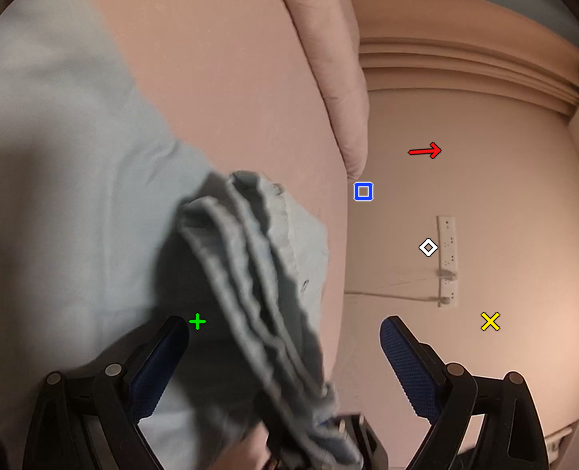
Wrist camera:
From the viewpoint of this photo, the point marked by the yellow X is 679 mm away.
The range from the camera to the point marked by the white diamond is 869 mm.
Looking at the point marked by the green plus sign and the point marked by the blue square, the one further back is the point marked by the blue square.
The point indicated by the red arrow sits 933 mm from the camera.
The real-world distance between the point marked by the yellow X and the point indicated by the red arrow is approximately 769 mm.
